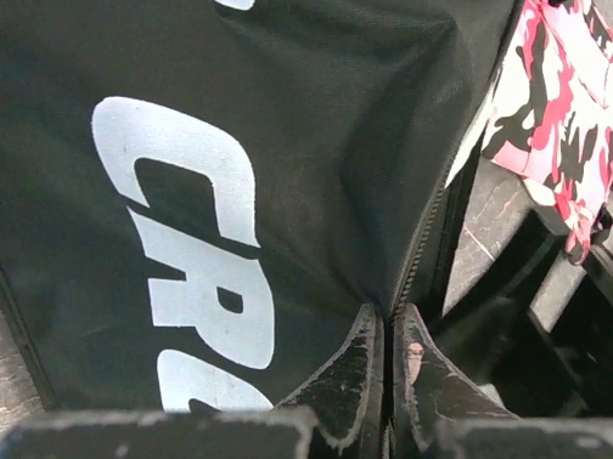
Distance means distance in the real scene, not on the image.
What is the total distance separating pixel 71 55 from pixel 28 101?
2.9 cm

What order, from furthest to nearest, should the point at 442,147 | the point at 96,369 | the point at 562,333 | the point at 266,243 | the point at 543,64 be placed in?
the point at 543,64 → the point at 96,369 → the point at 562,333 → the point at 266,243 → the point at 442,147

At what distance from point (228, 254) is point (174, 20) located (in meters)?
0.073

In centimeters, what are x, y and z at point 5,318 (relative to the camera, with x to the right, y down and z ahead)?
(-12.3, 3.7, 24.0)

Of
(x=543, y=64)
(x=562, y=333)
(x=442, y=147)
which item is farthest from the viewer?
(x=543, y=64)

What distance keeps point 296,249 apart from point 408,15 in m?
0.075

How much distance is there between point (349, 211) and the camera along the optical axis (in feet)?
0.507

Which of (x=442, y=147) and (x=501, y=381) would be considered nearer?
(x=442, y=147)

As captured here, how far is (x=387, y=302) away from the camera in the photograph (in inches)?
5.32

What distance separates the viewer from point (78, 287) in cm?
21.9

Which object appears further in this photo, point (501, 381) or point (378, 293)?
point (501, 381)

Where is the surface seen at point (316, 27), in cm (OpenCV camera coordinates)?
(0.3, -5.7, 15.0)

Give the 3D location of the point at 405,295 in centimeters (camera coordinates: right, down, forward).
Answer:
(2.6, 1.7, 13.5)

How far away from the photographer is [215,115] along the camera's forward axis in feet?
0.549

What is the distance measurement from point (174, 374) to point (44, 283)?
0.065 meters

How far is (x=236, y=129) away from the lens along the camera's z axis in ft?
0.544

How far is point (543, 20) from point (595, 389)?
0.401 m

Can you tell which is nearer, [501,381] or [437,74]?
[437,74]

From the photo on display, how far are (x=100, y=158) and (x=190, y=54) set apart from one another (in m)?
0.052

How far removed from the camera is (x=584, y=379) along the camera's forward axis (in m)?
0.190

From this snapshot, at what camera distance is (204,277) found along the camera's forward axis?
0.188 m

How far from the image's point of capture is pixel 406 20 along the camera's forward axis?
14.0 centimetres

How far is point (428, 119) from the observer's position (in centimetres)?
13.7
